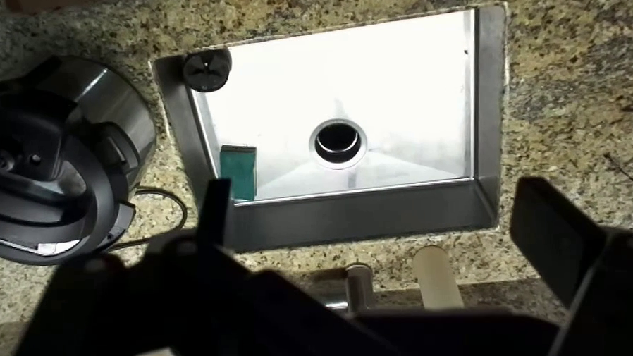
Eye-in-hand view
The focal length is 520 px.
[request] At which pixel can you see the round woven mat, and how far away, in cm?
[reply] I don't see the round woven mat anywhere in the frame.
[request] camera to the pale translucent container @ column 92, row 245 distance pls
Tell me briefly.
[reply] This image doesn't seem to have a pale translucent container in it.
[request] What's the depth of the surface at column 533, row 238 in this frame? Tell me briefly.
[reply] The surface at column 533, row 238 sits about 16 cm away.
